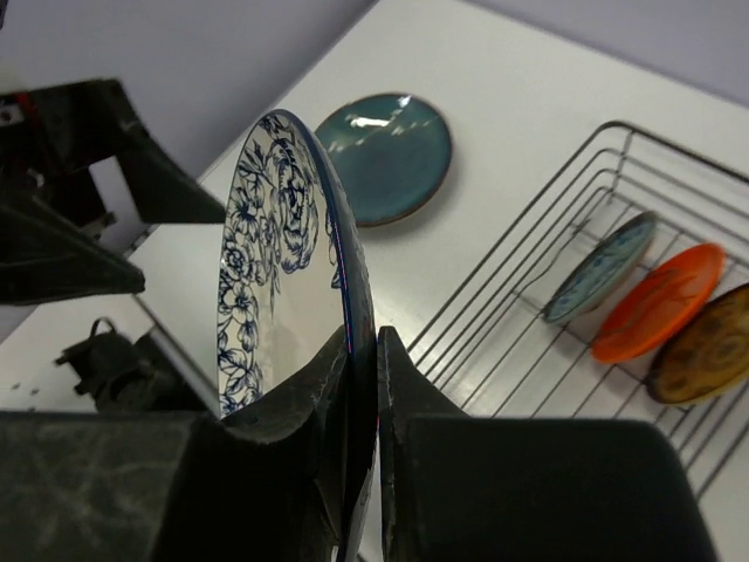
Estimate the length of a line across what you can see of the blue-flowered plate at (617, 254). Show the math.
True span ≈ 13.8 cm
Edge pixels: (553, 323), (656, 215)
Span in pixels = √((656 − 553)² + (323 − 215)²) = 149 px
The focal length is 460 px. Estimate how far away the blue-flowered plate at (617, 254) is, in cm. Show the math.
Depth = focal length × true span / span in pixels = 460 × 13.8 / 149 = 42.6 cm
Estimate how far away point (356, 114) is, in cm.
66.5
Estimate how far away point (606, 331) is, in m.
0.476
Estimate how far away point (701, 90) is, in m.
0.588
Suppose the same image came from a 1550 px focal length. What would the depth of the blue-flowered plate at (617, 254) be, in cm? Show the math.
Depth = focal length × true span / span in pixels = 1550 × 13.8 / 149 = 143.6 cm
